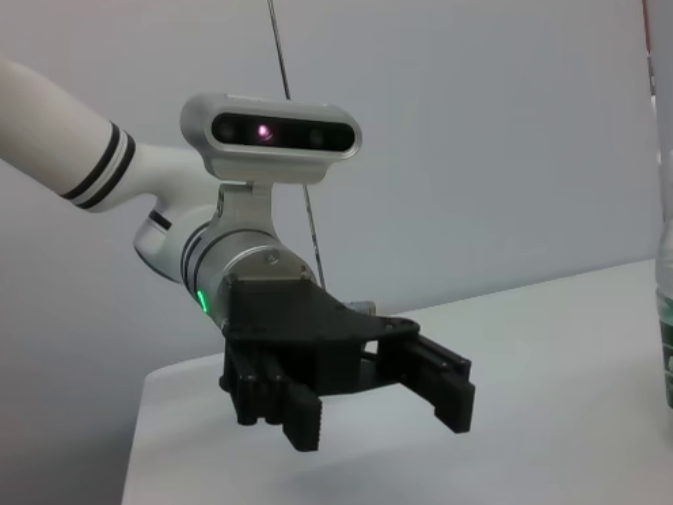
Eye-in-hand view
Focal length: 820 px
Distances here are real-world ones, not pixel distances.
<question>What's the distance between point (167,383) and point (50,489)?</question>
<answer>approximately 20.3 cm</answer>
<question>Tell me if point (555,456) is nearer to the camera than 40 cm. True or false?</question>
<answer>false</answer>
<question>How far away from the viewer does point (87,445) sit?</question>
<answer>approximately 87.7 cm</answer>
<question>quick q: point (50,489) under 120 cm from the cam? True or false?</question>
<answer>true</answer>
<question>What distance separates point (288,204) from the camera?</question>
<answer>approximately 87.5 cm</answer>
<question>Check whether the distance from the camera to point (345,67) exceeds 190 cm. True or false?</question>
<answer>false</answer>
<question>Give the depth of point (424,292) relative to the camera.</question>
<answer>approximately 91.3 cm</answer>
<question>I'd like the distance from the camera to point (167,383).</question>
<answer>approximately 79.2 cm</answer>
